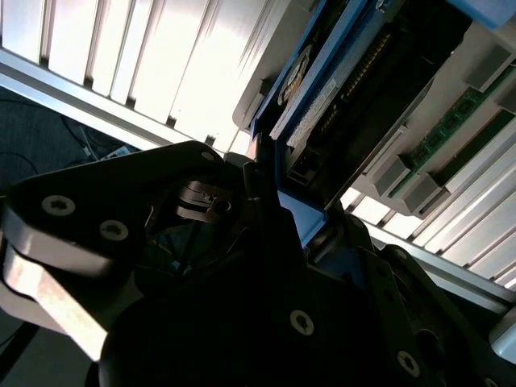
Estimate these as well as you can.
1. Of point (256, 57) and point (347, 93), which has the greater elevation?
point (347, 93)
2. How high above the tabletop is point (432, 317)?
21.2 cm
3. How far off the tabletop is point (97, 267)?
23.5 cm
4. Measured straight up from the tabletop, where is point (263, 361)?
24.5 cm
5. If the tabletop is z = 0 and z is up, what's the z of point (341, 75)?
15.1 cm
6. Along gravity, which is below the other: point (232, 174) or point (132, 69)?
point (132, 69)
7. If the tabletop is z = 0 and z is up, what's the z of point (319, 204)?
16.6 cm
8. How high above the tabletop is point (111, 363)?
25.3 cm
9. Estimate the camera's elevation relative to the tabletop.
28.0 cm
